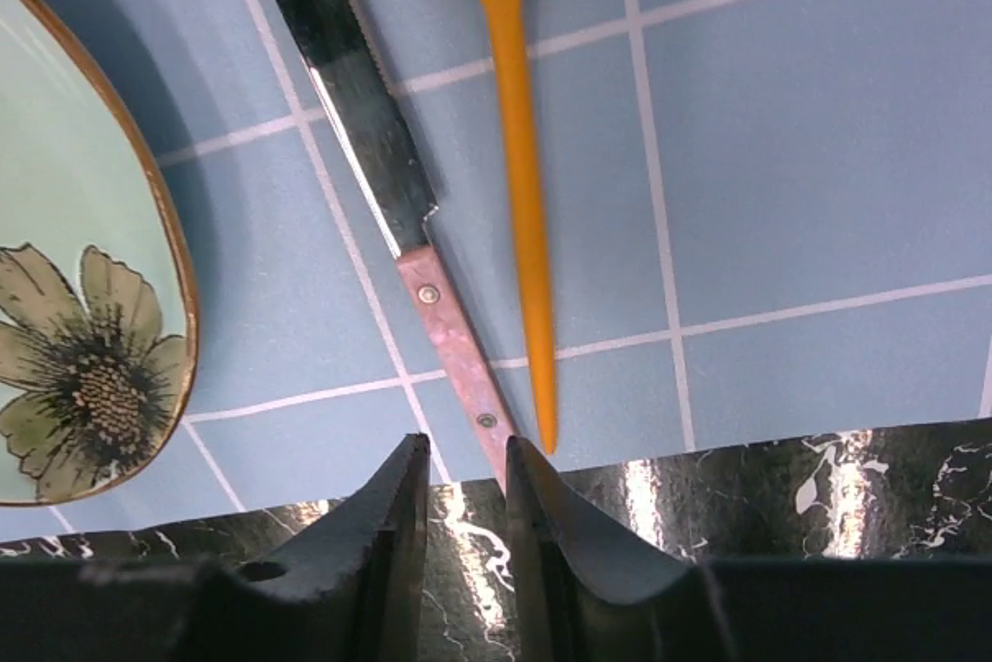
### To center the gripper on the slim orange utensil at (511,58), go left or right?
Should be right.

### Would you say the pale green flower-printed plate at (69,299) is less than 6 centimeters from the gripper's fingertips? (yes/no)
No

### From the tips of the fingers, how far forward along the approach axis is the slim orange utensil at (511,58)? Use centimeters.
Something like 5.9 centimeters.

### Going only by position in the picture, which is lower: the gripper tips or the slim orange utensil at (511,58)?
In the picture, the gripper tips appear lower than the slim orange utensil at (511,58).

